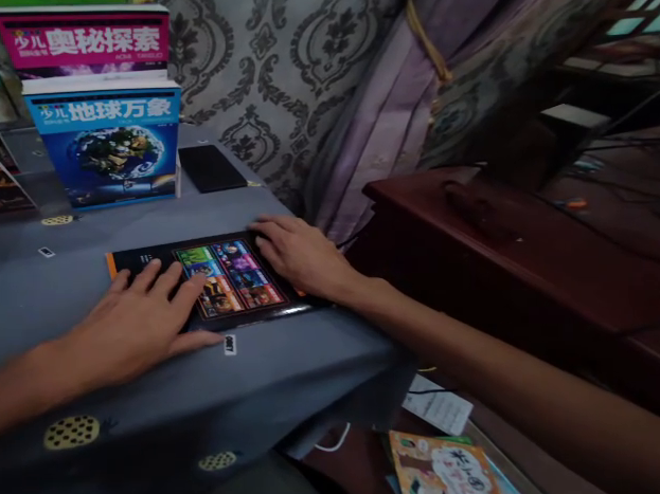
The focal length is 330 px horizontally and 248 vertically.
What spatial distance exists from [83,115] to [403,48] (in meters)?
0.762

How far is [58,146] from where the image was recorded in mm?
266

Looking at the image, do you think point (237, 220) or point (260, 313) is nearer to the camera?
point (260, 313)

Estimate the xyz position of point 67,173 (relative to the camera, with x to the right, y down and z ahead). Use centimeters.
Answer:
(-28.5, -11.2, 29.9)

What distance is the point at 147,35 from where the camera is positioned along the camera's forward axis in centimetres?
25.6

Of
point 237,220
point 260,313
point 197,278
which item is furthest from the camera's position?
point 237,220

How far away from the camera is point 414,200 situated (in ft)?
1.787

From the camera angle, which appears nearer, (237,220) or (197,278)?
(197,278)

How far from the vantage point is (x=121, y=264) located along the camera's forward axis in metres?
0.314

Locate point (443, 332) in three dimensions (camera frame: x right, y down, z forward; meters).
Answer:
(0.080, 0.089, 0.337)

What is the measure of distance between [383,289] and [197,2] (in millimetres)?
660

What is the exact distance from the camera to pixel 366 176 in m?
1.031

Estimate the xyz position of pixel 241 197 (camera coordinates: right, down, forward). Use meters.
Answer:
(-0.115, -0.091, 0.460)

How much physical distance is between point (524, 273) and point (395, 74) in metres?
0.640

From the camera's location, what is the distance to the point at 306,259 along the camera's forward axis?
354 millimetres

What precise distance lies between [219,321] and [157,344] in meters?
0.081

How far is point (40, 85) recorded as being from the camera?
221 mm

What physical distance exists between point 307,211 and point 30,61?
3.308 feet

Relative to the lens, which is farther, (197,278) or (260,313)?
(260,313)

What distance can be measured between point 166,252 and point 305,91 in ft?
2.227

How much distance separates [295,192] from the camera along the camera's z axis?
113.1 centimetres

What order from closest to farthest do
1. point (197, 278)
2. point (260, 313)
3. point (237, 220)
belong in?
point (197, 278) → point (260, 313) → point (237, 220)

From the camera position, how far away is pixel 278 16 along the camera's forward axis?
2.008 feet
